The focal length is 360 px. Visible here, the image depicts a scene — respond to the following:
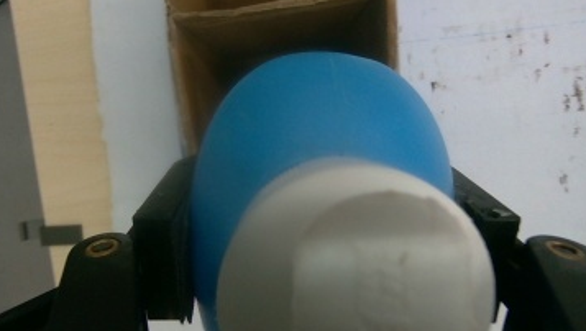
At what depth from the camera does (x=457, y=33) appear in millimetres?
315

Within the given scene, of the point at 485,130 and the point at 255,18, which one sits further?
the point at 485,130

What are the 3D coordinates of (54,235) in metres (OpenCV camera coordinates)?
(-0.246, 0.072, 0.354)

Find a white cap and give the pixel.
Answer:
[355, 262]

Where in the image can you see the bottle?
[319,130]

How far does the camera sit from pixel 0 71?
1002 mm

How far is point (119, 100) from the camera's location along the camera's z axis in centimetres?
32.8

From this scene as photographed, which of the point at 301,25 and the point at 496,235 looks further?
the point at 301,25

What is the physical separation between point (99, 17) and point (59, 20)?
0.149 ft

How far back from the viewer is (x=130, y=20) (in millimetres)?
318

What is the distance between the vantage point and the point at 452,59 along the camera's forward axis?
1.040 ft

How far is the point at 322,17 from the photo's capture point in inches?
7.02

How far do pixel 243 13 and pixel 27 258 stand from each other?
1275 millimetres

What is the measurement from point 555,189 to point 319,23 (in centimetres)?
28.1

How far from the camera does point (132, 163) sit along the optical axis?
0.335m

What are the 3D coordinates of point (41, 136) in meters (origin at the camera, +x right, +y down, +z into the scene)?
(-0.253, -0.029, 0.342)

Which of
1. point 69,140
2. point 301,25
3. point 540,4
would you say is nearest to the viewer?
point 301,25

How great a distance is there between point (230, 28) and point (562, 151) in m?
0.316

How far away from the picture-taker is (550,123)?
1.067ft
